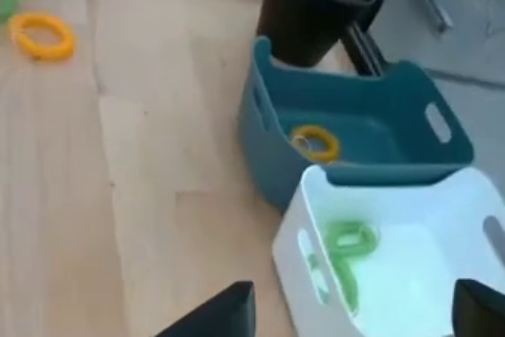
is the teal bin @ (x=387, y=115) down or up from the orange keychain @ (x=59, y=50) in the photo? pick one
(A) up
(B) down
B
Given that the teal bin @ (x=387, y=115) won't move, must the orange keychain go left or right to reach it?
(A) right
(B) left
A
